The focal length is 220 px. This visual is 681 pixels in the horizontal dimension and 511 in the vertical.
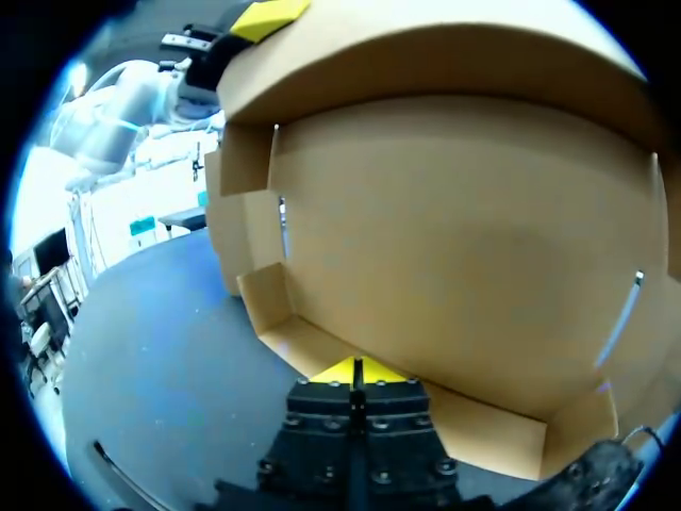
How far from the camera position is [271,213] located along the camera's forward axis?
0.464 ft

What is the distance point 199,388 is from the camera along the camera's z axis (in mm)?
93

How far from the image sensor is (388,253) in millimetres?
99

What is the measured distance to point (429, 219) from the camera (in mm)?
82

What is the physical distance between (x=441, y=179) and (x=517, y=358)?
0.08 m

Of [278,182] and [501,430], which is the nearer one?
[501,430]

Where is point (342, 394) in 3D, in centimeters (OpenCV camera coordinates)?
(-0.5, 4.4, 7.4)

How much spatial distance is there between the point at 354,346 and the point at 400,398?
0.221 feet

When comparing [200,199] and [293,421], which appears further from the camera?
[200,199]

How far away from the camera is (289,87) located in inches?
2.51

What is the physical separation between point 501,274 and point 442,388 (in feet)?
0.23

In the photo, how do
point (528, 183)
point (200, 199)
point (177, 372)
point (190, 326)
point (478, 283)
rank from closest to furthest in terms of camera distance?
point (528, 183), point (478, 283), point (177, 372), point (190, 326), point (200, 199)

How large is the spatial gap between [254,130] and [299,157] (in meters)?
0.04

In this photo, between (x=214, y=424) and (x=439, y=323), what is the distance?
12.1cm

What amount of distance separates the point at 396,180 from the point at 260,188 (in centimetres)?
9.3

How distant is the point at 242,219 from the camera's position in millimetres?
159

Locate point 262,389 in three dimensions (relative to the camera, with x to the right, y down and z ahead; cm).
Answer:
(-5.1, 6.3, 10.2)

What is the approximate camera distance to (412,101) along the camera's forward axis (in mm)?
69

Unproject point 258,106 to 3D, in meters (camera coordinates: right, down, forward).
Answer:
(-0.048, -0.082, 0.078)

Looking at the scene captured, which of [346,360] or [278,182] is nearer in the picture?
[346,360]

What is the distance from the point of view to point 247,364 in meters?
0.12

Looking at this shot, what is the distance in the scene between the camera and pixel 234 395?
9.5 cm

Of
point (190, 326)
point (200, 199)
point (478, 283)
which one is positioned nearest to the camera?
point (478, 283)
